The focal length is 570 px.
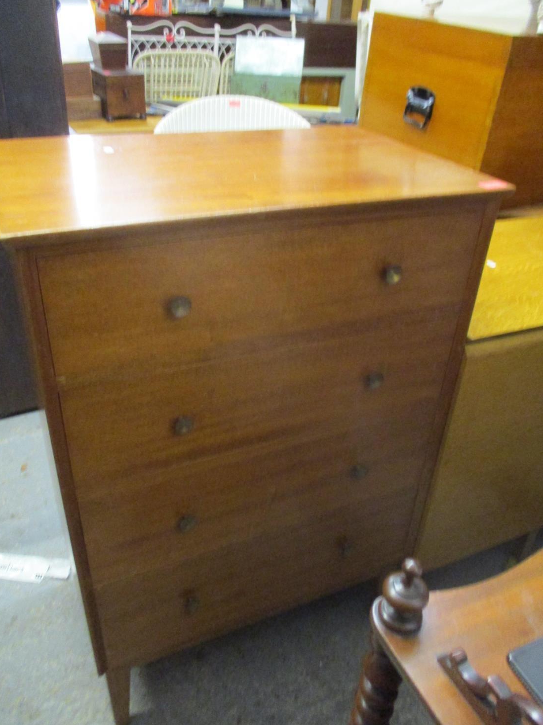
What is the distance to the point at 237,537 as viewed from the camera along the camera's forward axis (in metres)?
0.96

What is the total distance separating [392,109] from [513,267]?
54 cm

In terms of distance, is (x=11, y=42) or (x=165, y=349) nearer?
(x=165, y=349)

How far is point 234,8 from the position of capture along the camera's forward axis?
293 centimetres

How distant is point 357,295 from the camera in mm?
805

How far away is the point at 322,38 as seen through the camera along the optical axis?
2620mm

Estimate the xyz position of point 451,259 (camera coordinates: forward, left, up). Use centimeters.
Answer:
(84, -27, 15)

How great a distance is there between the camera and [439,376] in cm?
96

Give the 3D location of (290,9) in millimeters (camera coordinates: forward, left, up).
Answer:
(3029, -98, 1874)

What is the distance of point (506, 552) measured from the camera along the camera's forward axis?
56.5 inches

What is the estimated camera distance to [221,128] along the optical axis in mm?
1348

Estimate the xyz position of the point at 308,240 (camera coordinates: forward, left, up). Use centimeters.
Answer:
(73, -5, 16)

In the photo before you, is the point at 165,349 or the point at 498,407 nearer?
the point at 165,349

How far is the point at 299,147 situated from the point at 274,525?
0.64 metres

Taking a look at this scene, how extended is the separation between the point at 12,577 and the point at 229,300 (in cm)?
97

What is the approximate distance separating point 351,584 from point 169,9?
2786 millimetres

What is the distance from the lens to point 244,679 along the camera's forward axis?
3.71ft

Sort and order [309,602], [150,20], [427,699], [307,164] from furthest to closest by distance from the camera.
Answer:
[150,20] → [309,602] → [307,164] → [427,699]

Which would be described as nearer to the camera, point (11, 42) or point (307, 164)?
point (307, 164)

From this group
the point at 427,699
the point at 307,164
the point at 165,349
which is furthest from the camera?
the point at 307,164

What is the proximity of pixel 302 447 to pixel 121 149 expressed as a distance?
1.78ft

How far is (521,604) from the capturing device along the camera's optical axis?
64 cm

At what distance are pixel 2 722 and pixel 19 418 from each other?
904 millimetres
